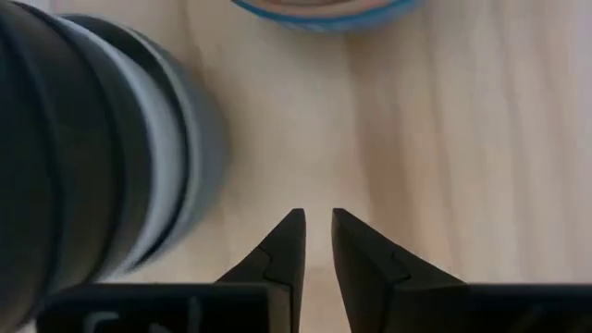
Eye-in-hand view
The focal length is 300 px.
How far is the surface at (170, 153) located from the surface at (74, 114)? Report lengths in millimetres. Approximately 52 mm
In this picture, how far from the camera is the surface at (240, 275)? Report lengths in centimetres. Approximately 6.1 cm
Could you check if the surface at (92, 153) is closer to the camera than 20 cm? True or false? True
